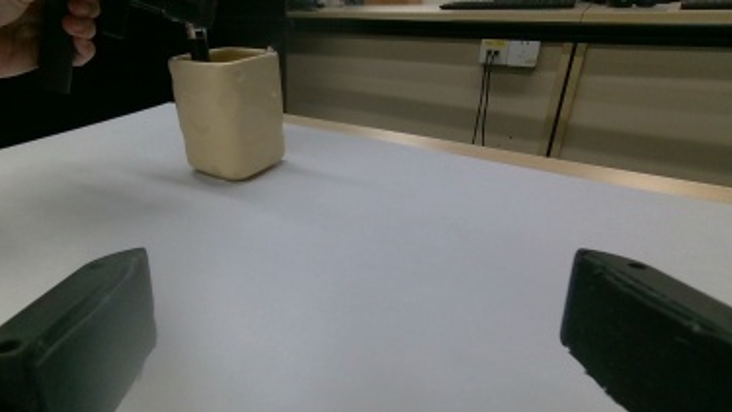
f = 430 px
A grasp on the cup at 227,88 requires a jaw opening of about 9.7 cm.
